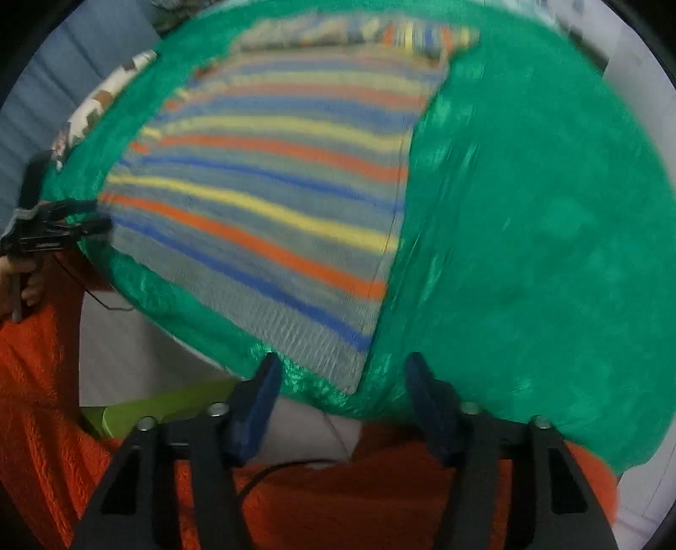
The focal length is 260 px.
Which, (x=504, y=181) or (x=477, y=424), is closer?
(x=477, y=424)

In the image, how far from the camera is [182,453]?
0.062 m

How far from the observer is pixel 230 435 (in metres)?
0.068

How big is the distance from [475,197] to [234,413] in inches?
8.33

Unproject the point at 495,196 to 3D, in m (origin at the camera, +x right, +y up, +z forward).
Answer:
(0.126, 0.076, 0.177)

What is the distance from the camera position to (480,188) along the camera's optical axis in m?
0.181

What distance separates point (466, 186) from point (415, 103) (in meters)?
0.112

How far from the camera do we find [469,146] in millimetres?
189

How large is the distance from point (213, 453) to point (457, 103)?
326 millimetres

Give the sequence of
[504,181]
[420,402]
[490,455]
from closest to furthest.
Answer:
[490,455], [420,402], [504,181]

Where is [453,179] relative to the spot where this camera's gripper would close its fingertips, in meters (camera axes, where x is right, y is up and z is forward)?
(0.090, 0.126, 0.055)

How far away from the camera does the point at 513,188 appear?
0.577ft

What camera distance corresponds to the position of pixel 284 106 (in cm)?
22.6

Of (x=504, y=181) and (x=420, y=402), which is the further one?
(x=504, y=181)

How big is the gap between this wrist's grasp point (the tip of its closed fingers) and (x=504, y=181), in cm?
19.6

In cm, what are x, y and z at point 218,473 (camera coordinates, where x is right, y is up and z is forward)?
(-3.2, -4.8, 5.0)

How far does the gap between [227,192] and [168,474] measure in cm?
21.9

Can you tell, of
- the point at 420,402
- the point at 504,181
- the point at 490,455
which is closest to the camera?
the point at 490,455

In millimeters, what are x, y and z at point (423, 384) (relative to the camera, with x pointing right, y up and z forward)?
(32, -37, 93)

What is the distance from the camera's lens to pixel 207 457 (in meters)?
0.055

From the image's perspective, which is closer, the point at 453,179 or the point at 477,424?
the point at 477,424

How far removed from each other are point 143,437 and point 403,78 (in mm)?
358

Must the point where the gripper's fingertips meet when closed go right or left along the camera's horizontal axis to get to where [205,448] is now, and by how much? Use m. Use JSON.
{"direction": "left", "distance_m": 0.041}

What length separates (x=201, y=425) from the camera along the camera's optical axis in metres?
0.068

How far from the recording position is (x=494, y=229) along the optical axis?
0.170 m

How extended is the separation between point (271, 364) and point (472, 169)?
21.1 centimetres

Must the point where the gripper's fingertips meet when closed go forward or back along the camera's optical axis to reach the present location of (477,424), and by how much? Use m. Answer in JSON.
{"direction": "back", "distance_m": 0.062}
